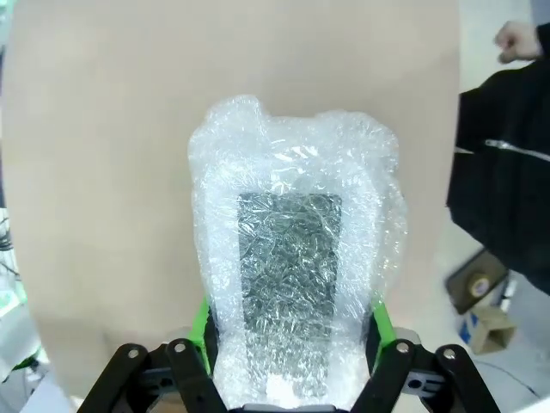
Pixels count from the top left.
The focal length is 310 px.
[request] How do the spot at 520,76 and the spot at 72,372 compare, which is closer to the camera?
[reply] the spot at 520,76
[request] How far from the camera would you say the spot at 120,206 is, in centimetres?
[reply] 33.6 centimeters
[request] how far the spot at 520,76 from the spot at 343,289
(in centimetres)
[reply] 45.8 centimeters
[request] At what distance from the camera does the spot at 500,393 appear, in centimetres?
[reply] 130.6 centimeters
